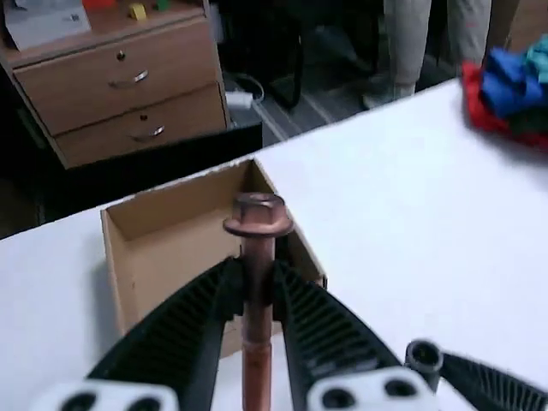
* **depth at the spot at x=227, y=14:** 2120 millimetres
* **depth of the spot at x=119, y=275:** 320 millimetres
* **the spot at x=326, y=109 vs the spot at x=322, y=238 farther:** The spot at x=326, y=109
